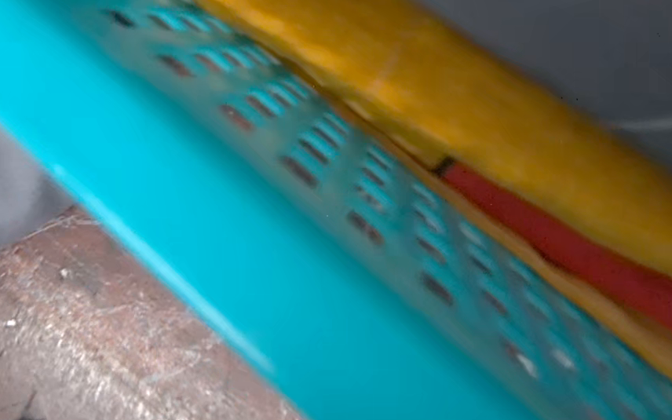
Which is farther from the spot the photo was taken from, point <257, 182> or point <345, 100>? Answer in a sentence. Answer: Between point <257, 182> and point <345, 100>, the object deeper in the scene is point <345, 100>.
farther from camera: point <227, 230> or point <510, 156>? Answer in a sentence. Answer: In this photo, of point <227, 230> and point <510, 156>, the more distant one is point <510, 156>.
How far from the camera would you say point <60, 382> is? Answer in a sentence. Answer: The camera is separated from point <60, 382> by 16.3 cm.
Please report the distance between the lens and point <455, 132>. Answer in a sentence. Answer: The z-distance from the camera to point <455, 132> is 10.9 cm.
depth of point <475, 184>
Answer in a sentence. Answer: Seen from the camera, point <475, 184> lies at a depth of 12.0 cm.
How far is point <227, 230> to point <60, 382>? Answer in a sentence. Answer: From point <227, 230> to point <60, 382> it is 14.4 cm.
